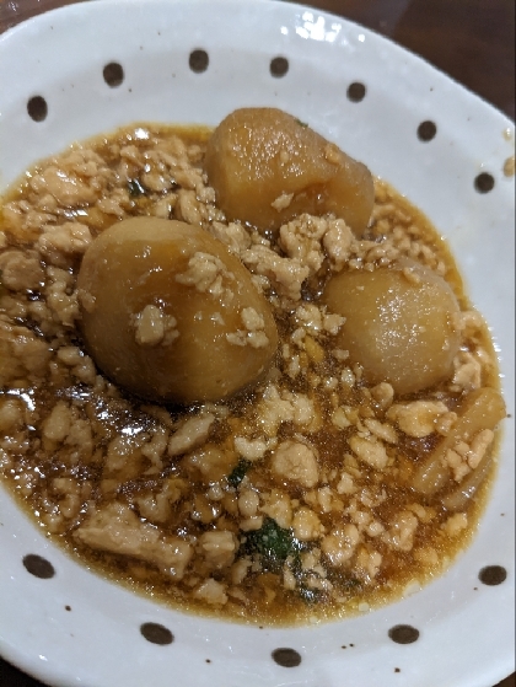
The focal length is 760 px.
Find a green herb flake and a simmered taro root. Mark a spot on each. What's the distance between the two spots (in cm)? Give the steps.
Green herb flake: pixel (272, 543), depth ≈ 18.3 cm
Simmered taro root: pixel (173, 314), depth ≈ 17.0 cm
Offset in the image plane ≈ 5.9 cm
Depth offset = 18.3 - 17.0 = 1.3 cm
Distance = sqrt(offset in the image plane^2 + depth offset^2) = sqrt(5.9^2 + 1.3^2) = 6.0 cm
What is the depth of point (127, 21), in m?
0.210
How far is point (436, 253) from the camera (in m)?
0.245
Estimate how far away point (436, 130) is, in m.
0.241
